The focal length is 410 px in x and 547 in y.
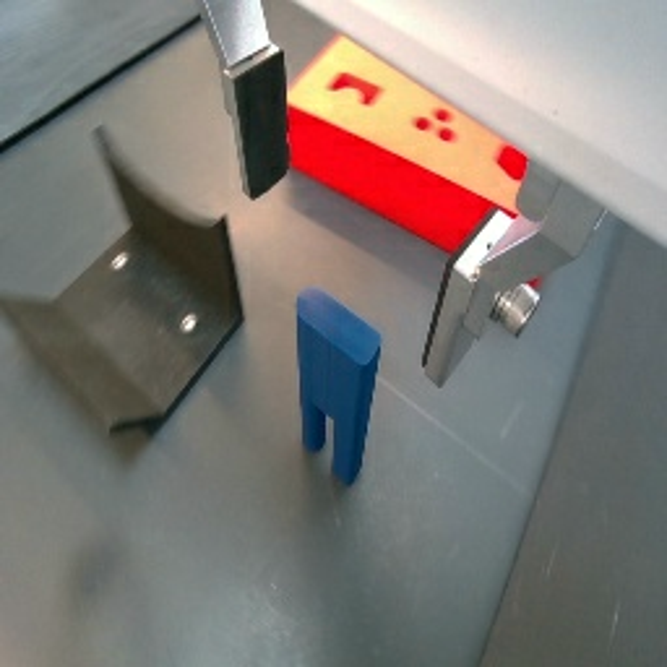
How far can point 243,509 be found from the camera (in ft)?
0.780

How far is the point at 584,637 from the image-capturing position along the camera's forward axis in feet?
0.577

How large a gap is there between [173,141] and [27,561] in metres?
0.291

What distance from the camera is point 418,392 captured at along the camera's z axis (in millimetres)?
274

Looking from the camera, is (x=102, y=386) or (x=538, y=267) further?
(x=102, y=386)

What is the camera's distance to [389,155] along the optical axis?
0.311 meters

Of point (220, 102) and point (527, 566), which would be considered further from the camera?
point (220, 102)

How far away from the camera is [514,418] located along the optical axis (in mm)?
265

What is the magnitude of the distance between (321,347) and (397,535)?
0.108 metres

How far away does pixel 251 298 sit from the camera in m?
0.308

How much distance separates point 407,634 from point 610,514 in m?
0.111

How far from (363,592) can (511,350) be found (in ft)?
0.537

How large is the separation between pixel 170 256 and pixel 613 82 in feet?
0.964

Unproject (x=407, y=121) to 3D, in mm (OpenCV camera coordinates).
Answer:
(66, -128, 325)

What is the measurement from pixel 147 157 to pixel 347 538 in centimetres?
31.8

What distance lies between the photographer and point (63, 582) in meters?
0.219

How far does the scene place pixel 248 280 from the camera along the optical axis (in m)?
0.316

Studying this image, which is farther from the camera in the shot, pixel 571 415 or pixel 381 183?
pixel 381 183

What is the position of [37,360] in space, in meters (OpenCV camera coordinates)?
(-0.202, 0.014, 0.282)

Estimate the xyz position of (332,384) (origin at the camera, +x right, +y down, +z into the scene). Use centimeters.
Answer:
(0.3, 1.7, 18.7)

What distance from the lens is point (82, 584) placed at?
219 millimetres

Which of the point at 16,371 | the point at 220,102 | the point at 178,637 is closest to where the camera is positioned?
the point at 178,637

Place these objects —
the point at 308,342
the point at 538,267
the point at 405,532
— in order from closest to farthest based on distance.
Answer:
the point at 538,267
the point at 308,342
the point at 405,532
